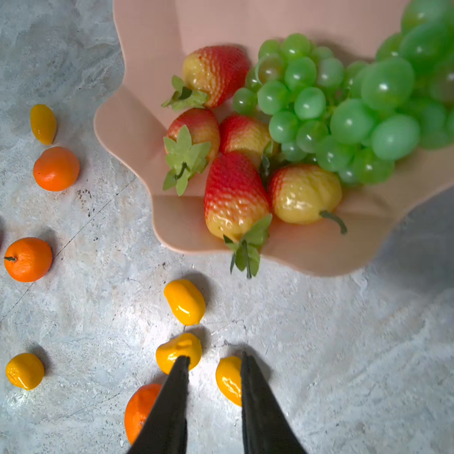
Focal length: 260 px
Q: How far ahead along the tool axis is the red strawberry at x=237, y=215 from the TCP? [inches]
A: ~2.8 inches
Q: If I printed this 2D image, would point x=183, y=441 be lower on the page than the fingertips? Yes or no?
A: Yes
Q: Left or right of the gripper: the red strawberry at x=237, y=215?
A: Right
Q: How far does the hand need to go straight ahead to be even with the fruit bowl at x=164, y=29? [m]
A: ~0.192 metres
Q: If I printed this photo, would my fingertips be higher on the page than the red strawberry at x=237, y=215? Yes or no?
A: No
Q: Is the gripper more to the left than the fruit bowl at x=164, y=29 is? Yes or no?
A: No
